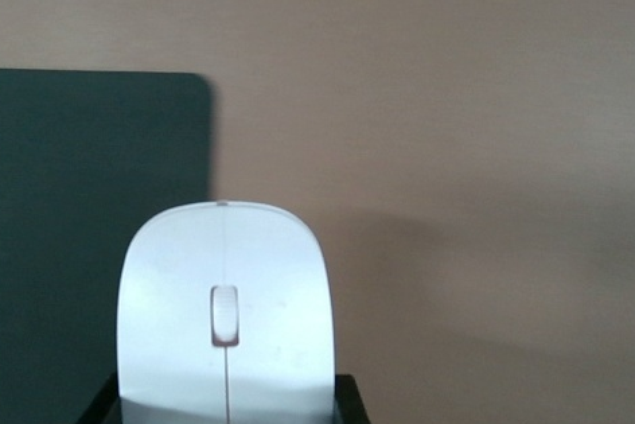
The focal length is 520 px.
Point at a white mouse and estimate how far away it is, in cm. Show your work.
Pixel: (225, 335)
Edge pixels: (117, 369), (334, 369)
Apparent span = 334 - 117 = 217 px
Real span ≈ 5.8 cm
Depth = focal length · real span / apparent span = 520 · 5.8 / 217 = 13.9 cm
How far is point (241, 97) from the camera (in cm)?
23.1
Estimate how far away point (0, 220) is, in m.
0.259
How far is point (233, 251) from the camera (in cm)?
14.0
